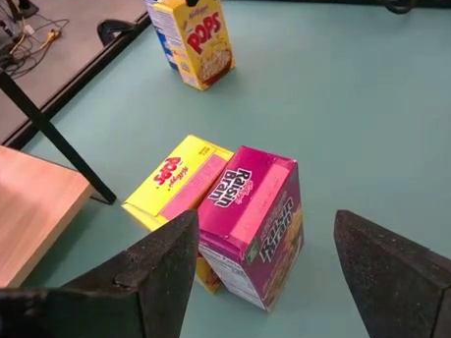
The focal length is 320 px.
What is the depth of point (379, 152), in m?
0.339
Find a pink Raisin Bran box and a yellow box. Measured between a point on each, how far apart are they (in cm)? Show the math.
Pink Raisin Bran box: pixel (250, 209), depth ≈ 18.4 cm
Yellow box: pixel (195, 30), depth ≈ 39.7 cm
Offset across the image ≈ 20.5 cm
Depth offset = 39.7 - 18.4 = 21.3 cm
Distance = √(offset across the image² + depth offset²) = √(20.5² + 21.3²) = 29.6 cm
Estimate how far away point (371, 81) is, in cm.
40.6
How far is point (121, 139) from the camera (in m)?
0.433
